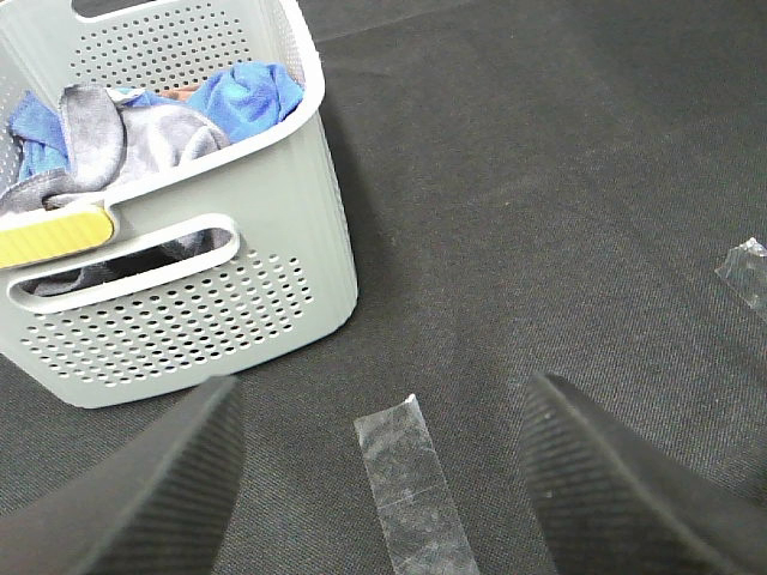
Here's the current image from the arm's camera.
(1) The location of the bright blue cloth at pixel x=252, y=97: how do I move the greyish-lavender towel at pixel x=144, y=138 there, using the camera's left/right, up/down and forward/back? In centimetres, please. Positive means right and up and forward.
Solution: (+9, +4, +2)
(2) Judging by the image, which way, down or up, should the grey perforated basket at pixel x=215, y=310 go to reach the bright blue cloth at pixel x=252, y=97?
Solution: up
(3) Based on this photo, does the grey perforated basket at pixel x=215, y=310 appear left of the end effector?
Solution: yes
